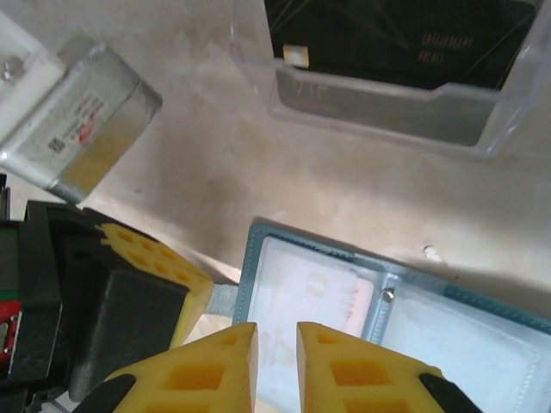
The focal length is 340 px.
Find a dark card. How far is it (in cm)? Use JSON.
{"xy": [396, 30], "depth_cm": 11.2}
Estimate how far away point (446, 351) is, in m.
0.134
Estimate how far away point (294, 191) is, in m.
0.176
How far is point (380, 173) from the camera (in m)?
0.157
